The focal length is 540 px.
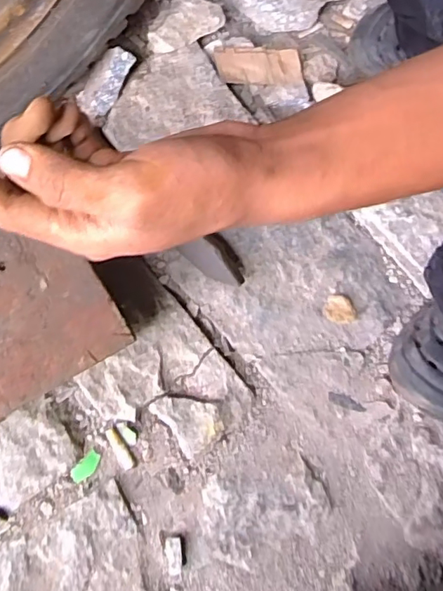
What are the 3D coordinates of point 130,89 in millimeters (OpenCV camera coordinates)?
(-104, -233, 557)

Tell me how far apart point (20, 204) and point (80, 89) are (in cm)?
38.3

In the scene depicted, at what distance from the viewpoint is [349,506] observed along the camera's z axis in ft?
1.721

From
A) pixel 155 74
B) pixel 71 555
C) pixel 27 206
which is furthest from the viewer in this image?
pixel 155 74

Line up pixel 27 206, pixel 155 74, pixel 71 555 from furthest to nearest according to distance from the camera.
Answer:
pixel 155 74 → pixel 71 555 → pixel 27 206

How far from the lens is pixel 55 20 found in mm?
418

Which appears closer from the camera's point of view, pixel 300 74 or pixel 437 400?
pixel 437 400

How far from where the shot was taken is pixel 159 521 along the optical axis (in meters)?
0.507

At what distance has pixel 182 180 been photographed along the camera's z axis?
0.211 metres

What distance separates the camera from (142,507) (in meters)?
0.508

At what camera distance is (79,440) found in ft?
1.648

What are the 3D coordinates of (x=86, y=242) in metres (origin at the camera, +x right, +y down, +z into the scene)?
(-0.063, -0.026, 0.240)

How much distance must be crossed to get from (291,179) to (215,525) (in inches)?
14.32

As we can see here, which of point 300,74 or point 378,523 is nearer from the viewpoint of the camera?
point 378,523

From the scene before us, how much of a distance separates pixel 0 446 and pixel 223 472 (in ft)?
0.643

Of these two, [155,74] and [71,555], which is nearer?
[71,555]

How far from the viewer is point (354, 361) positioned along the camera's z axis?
0.545m

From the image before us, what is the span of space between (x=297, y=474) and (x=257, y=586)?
0.301ft

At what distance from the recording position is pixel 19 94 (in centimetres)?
46.1

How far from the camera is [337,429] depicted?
0.534 metres

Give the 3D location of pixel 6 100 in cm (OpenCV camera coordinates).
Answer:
(-20.3, -18.4, 45.9)

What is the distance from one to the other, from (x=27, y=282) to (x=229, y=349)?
204mm
